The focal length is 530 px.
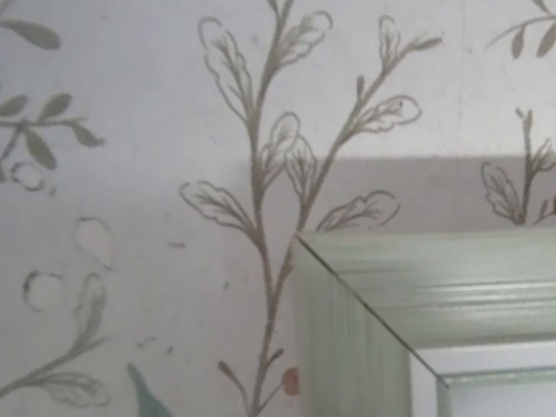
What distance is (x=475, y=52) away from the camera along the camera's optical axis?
0.100m

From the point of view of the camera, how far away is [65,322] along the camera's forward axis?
0.102 metres

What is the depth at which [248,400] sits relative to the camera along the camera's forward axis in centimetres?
9.7

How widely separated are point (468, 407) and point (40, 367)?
0.244ft

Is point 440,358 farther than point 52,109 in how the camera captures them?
No

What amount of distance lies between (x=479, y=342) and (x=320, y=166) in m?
0.041

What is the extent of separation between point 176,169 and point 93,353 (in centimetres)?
3.3

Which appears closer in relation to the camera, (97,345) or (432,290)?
(432,290)

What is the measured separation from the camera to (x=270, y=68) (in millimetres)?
103

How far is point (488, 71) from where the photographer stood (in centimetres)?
9.9

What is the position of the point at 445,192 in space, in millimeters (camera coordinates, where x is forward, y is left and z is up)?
(98, -31, 3)

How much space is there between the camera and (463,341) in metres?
0.079

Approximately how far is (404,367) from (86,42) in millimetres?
74

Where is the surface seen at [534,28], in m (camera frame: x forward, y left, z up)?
(0.099, -0.048, 0.032)

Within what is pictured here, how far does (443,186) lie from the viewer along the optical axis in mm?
98

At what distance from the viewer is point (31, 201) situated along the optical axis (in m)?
0.104

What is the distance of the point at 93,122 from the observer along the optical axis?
0.344 ft

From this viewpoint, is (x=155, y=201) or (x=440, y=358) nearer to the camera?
(x=440, y=358)

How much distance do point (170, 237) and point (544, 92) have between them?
0.073 m

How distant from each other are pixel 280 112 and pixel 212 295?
33 millimetres

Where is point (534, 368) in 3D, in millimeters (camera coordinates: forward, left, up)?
(79, -42, -24)
